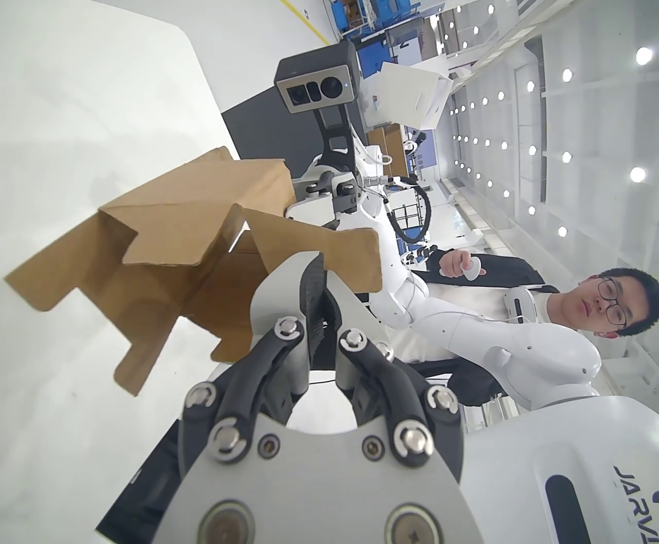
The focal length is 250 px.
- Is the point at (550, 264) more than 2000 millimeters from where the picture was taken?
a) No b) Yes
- b
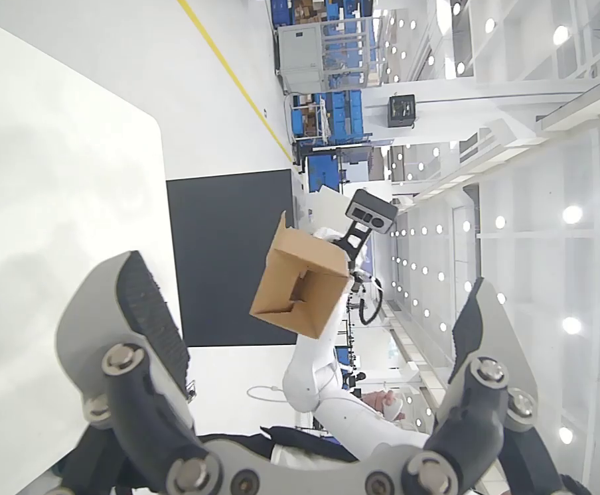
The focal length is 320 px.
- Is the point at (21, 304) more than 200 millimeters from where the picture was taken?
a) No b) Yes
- b
